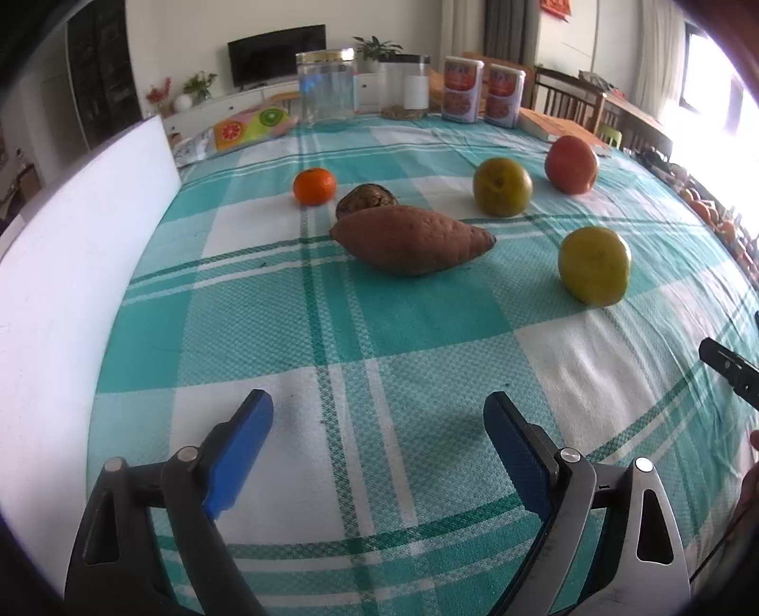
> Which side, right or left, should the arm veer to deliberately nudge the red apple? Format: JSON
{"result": "right"}
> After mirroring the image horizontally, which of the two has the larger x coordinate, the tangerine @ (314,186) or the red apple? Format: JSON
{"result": "the tangerine"}
